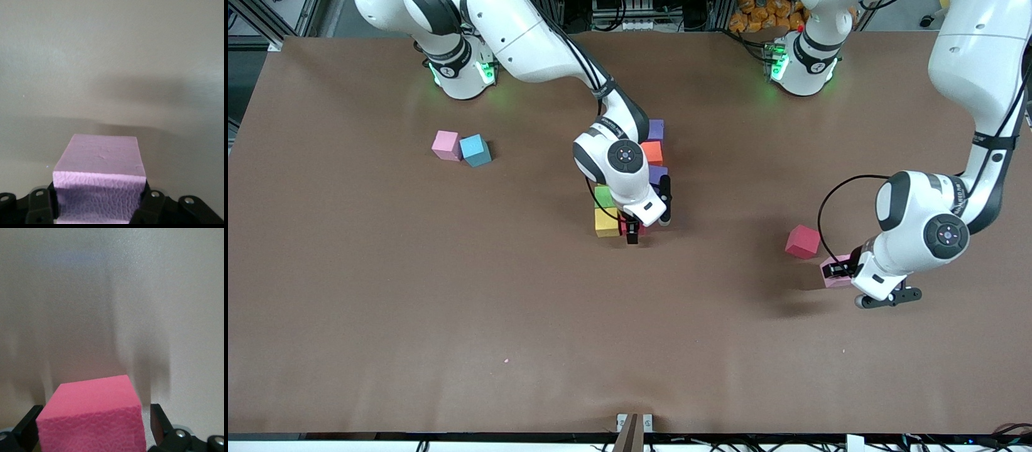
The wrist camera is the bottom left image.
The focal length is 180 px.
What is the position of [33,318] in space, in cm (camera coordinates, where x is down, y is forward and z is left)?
(-1.8, 14.9, 6.6)

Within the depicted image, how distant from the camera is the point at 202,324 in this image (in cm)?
15.5

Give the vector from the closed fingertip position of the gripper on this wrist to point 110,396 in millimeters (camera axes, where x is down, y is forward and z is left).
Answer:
(-24, -47, -12)

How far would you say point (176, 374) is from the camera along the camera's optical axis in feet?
0.518

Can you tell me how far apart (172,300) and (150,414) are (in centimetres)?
9.6

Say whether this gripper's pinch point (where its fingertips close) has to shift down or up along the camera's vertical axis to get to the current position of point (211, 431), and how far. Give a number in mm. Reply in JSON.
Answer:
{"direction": "down", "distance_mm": 22}

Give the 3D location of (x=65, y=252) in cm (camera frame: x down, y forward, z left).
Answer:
(-7.1, 14.6, 3.8)

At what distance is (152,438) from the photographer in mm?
162

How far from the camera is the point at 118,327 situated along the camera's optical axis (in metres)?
0.153

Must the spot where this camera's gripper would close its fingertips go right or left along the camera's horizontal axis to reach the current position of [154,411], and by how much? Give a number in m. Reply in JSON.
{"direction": "right", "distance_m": 0.045}

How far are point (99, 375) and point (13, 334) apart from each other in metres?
0.080

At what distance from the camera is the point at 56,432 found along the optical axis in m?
0.098

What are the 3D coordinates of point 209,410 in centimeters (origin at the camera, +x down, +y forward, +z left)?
(6.3, 16.2, -8.7)

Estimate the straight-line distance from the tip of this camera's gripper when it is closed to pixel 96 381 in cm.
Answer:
2.9

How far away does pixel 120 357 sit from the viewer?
0.155m

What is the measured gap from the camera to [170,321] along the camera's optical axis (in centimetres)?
15.4

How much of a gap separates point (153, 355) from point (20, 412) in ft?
0.414

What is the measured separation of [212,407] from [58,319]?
156mm

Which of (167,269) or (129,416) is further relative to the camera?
(167,269)

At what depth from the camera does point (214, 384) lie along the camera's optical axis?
0.160 meters

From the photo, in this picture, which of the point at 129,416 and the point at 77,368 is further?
the point at 77,368

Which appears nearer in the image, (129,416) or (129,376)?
(129,416)

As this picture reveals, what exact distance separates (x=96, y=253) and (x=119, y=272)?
24 mm

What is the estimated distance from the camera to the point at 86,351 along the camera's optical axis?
153mm
